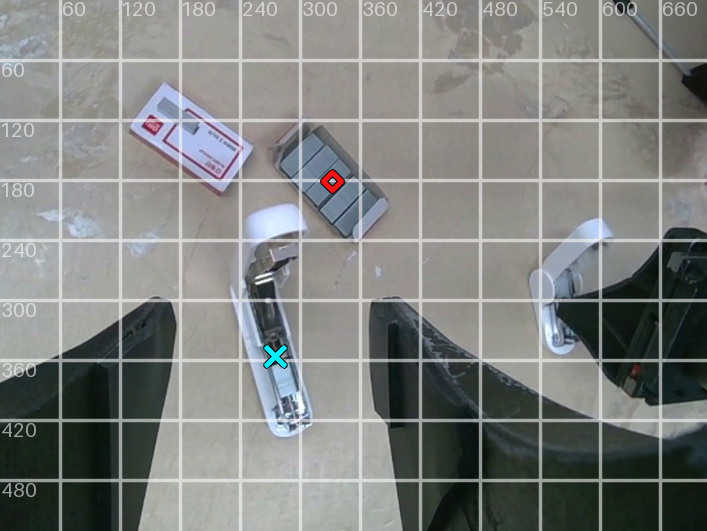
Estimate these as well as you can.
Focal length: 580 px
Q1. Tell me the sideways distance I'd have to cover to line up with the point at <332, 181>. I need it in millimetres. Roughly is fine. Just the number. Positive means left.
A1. -23

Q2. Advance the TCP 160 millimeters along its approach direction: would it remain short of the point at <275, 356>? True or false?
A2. False.

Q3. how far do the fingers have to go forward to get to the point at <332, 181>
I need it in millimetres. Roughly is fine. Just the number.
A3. 195

